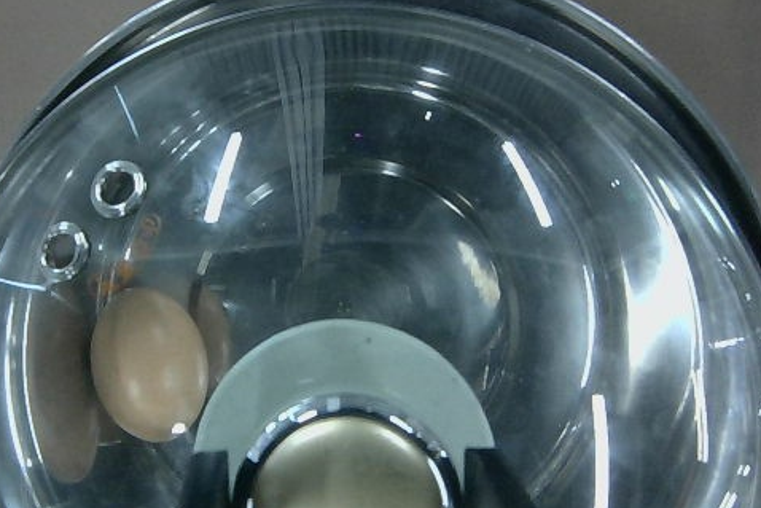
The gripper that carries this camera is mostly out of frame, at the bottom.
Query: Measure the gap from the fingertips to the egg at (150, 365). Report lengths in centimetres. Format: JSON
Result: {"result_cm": 10.7}
